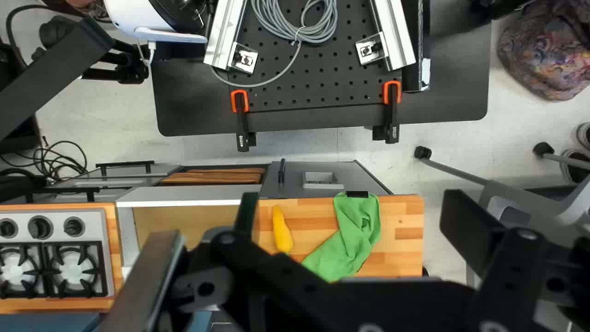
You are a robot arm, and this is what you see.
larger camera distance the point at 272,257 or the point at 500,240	the point at 500,240
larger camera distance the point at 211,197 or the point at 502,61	the point at 502,61
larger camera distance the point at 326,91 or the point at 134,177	the point at 134,177
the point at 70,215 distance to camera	0.834 meters
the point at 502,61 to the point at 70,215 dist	1.485 meters
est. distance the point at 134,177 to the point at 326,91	0.841 meters
